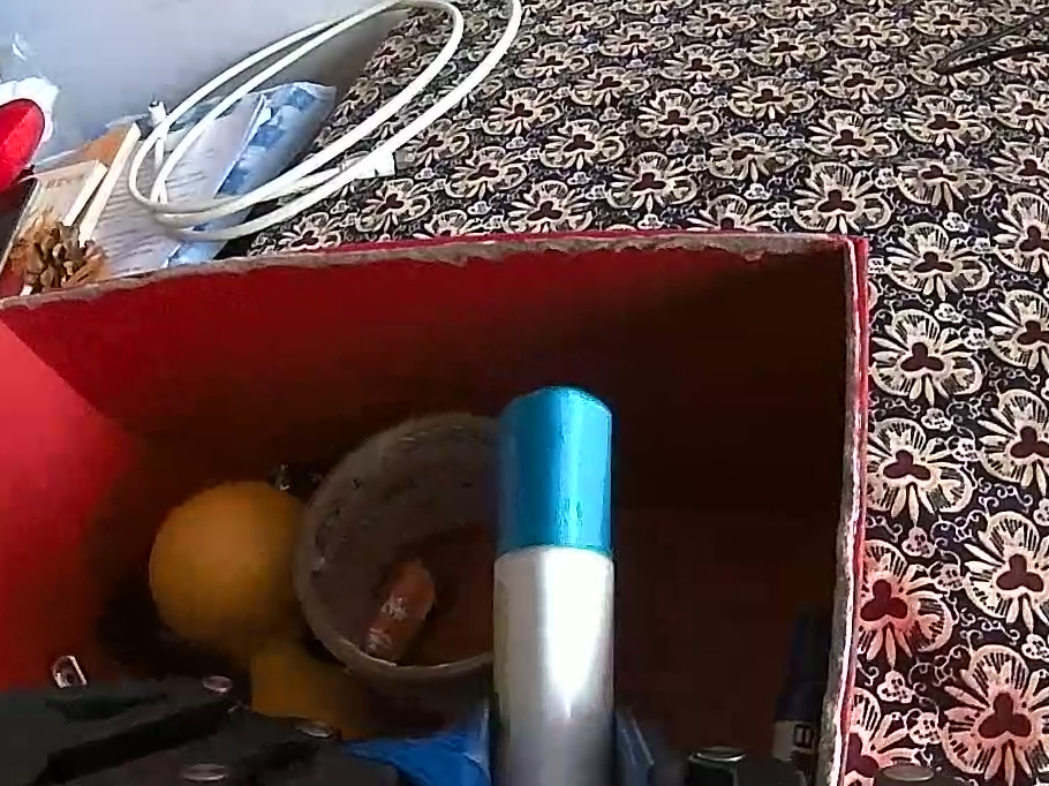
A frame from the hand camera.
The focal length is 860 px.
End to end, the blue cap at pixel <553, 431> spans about 2.7 cm.
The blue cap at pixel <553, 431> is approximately 1.8 cm in width.
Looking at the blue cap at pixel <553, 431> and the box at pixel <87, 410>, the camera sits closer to the blue cap.
